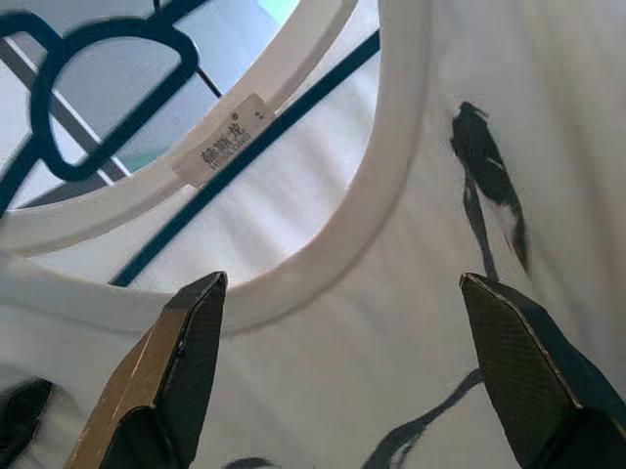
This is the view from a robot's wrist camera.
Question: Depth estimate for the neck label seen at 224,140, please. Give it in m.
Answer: around 0.243 meters

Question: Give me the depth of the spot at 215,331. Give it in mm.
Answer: around 95 millimeters

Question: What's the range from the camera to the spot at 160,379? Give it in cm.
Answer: around 6.9 centimeters

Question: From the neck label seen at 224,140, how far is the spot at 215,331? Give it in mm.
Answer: around 171 millimeters

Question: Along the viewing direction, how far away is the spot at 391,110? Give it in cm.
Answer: around 20.9 centimeters

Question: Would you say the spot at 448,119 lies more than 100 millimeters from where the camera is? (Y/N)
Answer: Y

